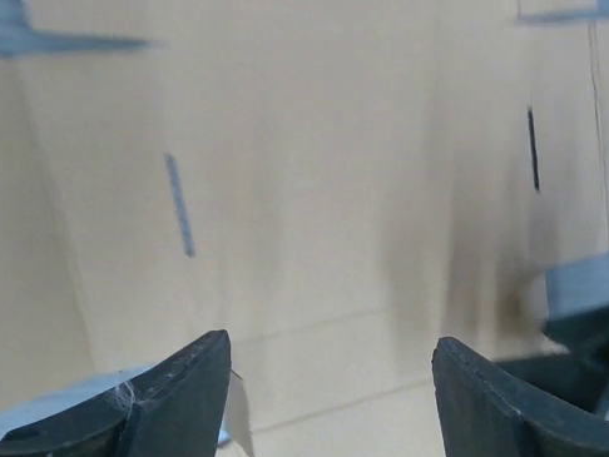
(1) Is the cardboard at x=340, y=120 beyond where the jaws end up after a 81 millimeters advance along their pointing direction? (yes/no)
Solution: yes
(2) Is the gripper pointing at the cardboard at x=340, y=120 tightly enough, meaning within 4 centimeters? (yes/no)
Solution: no
